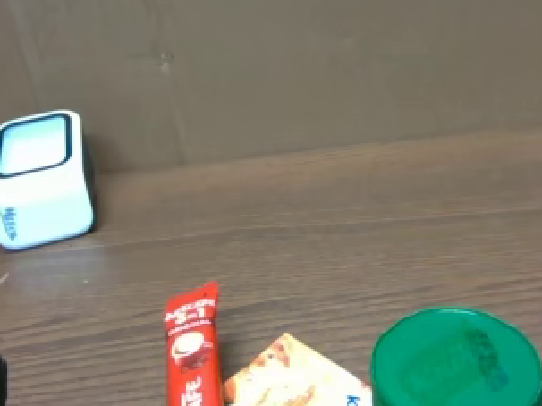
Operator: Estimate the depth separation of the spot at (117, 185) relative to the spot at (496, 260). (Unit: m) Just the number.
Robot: 0.223
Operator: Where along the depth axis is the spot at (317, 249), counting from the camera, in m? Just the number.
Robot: 0.457
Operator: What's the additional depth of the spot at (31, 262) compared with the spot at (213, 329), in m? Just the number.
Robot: 0.194
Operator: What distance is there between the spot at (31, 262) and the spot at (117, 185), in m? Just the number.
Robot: 0.142
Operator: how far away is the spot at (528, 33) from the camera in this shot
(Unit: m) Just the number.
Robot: 0.548
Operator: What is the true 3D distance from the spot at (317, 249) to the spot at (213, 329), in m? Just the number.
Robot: 0.155
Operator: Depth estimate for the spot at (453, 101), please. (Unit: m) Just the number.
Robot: 0.587
